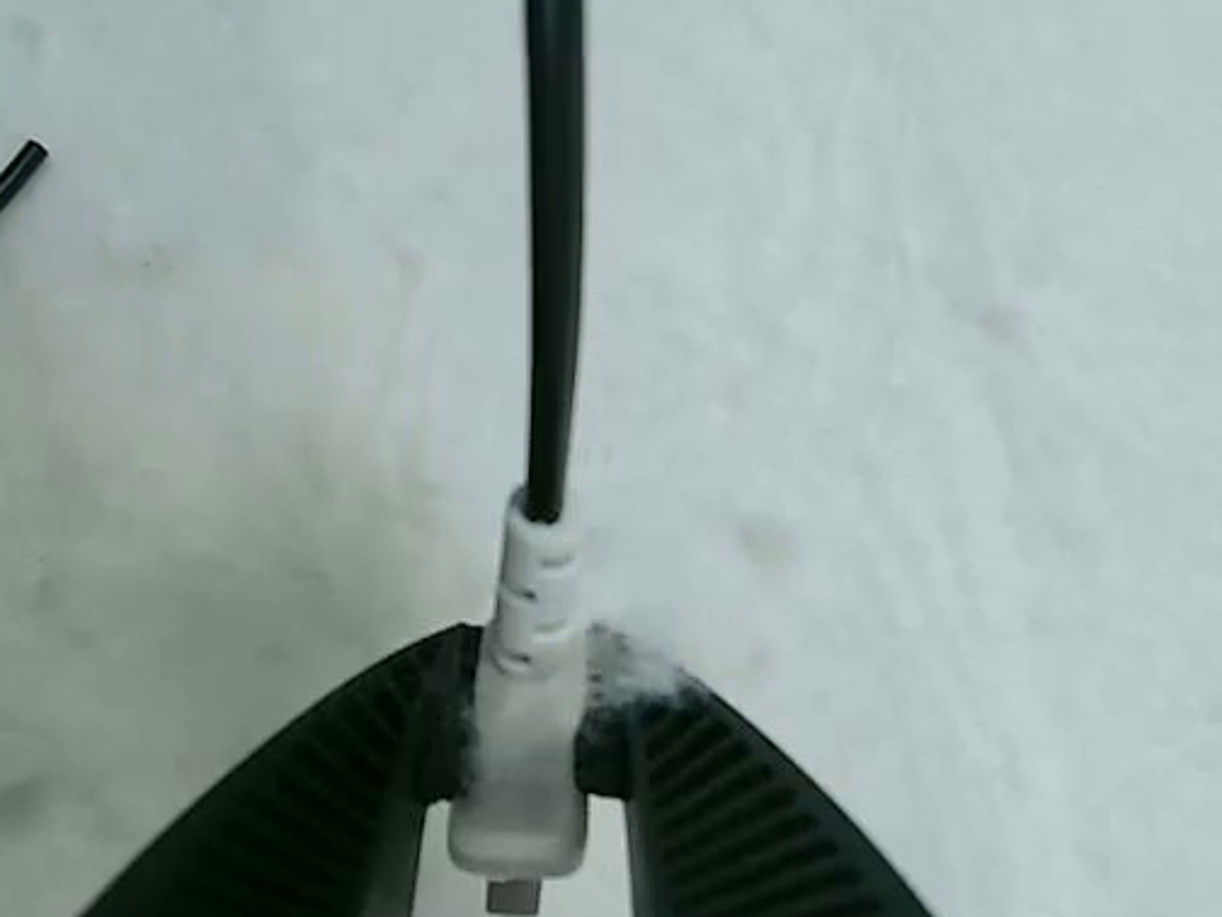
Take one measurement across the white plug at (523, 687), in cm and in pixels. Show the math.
Actual size ≈ 1.3 cm
Endpoints: (474, 687), (585, 687)
Apparent size = 585 − 474 = 111 px
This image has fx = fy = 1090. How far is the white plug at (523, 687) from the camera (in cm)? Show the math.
Distance from the camera = focal length × actual size ÷ apparent size = 1090 × 1.3 ÷ 111 = 12.8 cm
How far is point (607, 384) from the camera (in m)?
0.175
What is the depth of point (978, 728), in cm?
16.7
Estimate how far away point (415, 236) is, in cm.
18.0
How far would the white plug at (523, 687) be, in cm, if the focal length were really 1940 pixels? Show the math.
Distance from the camera = focal length × actual size ÷ apparent size = 1940 × 1.3 ÷ 111 = 22.7 cm
